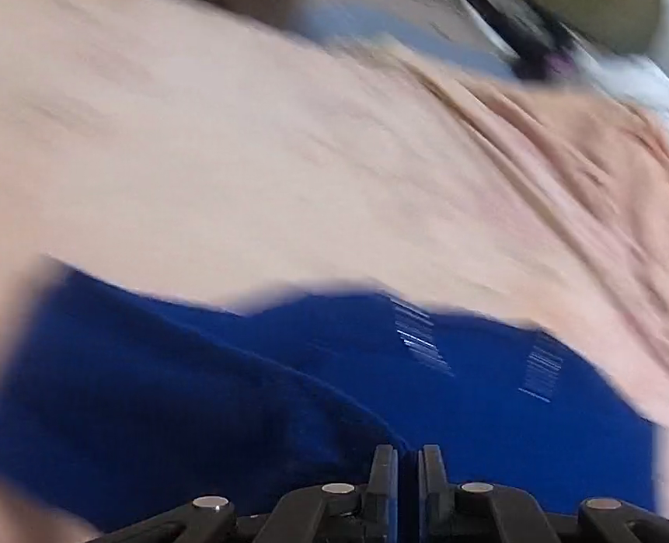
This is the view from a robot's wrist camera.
Between point (110, 193) and point (548, 390), what's closest to the camera?
[A] point (110, 193) [B] point (548, 390)
Answer: [A]
Between point (358, 275) and point (88, 489), what's closest to the camera?
[A] point (358, 275) [B] point (88, 489)
Answer: [B]
Between point (595, 64) and point (274, 148), what's closest to the camera?
[A] point (595, 64) [B] point (274, 148)
Answer: [B]
Work out how far point (550, 180) is from the camera's viewpoint.
[A] 1.195 m [B] 0.707 m
Answer: [B]
Calculate the distance from point (548, 390) to point (550, 180).
[A] 0.182 m [B] 0.318 m [C] 0.973 m [D] 0.557 m
Answer: [B]
Please determine how far apart point (595, 64) and point (110, 193) are.
[A] 0.501 m [B] 0.852 m
Answer: [B]
Point (358, 275) to point (88, 489), how far?
[A] 0.816 m [B] 0.277 m [C] 0.476 m [D] 1.399 m
Answer: [B]
